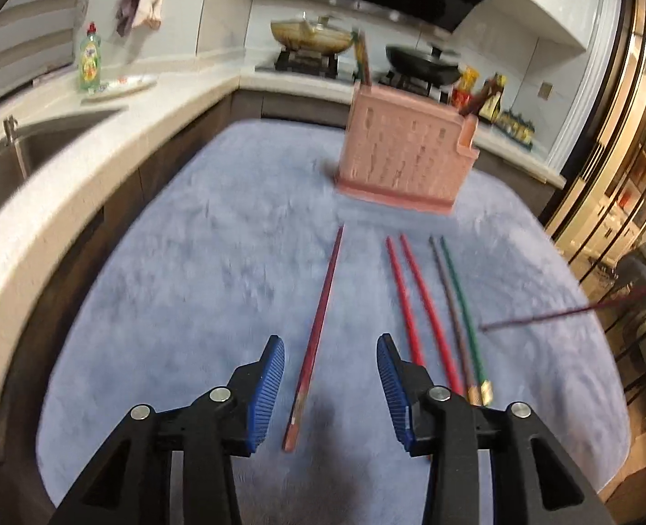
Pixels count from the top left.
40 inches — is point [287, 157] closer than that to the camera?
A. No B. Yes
B
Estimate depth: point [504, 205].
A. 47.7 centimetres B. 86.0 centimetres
A
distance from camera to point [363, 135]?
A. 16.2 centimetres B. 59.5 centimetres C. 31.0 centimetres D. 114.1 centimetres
C
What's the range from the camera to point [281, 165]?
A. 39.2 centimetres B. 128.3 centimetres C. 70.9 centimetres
A
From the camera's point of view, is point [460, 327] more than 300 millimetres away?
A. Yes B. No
B
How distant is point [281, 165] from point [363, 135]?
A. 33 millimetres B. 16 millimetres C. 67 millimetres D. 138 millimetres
D
